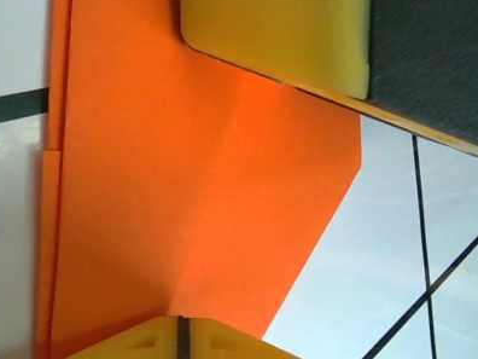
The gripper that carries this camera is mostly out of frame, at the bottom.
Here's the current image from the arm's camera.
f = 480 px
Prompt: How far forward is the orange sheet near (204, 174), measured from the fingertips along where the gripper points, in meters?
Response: 0.023 metres

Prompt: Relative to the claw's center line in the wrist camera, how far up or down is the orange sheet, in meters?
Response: 0.025 metres up

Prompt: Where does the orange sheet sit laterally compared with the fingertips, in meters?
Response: 0.005 metres right

